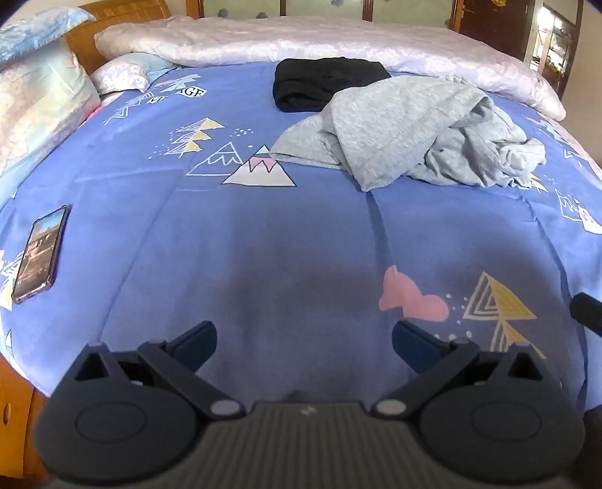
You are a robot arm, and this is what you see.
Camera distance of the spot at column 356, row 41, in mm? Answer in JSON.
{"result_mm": 645}
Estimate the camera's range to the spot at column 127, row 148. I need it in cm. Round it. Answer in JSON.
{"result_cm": 37}
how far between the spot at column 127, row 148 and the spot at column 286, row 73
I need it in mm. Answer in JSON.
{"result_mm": 306}
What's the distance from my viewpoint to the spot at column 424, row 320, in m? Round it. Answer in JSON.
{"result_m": 0.19}
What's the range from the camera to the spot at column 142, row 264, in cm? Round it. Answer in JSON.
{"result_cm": 22}
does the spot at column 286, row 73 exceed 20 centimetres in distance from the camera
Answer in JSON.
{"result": true}
